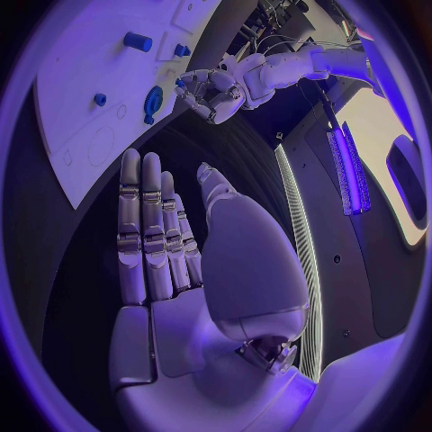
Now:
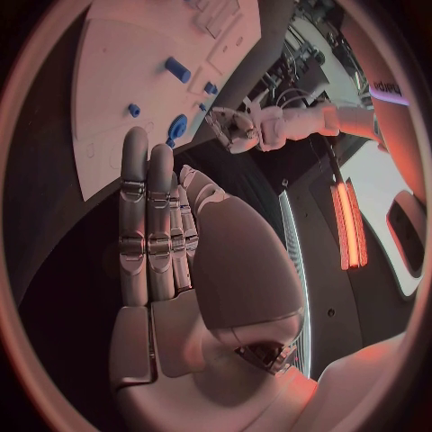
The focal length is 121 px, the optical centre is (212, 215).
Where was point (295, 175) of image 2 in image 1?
[289, 126]
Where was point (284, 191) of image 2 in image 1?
[280, 144]
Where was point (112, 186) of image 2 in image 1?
[100, 183]
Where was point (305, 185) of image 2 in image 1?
[300, 135]
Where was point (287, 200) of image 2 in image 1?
[283, 153]
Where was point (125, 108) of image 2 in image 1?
[91, 101]
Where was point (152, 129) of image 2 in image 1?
[126, 112]
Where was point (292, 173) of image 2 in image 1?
[285, 124]
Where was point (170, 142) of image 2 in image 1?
[148, 119]
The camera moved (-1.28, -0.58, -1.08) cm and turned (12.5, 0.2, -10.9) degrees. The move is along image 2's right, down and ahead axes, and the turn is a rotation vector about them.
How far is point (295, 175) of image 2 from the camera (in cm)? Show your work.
Same point in image 1: (289, 126)
Lens distortion: too large to triangulate
Depth ≈ 266.1 cm
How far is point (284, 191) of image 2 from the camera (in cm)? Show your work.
Same point in image 1: (280, 144)
Lens distortion: too large to triangulate
Depth ≈ 294.5 cm
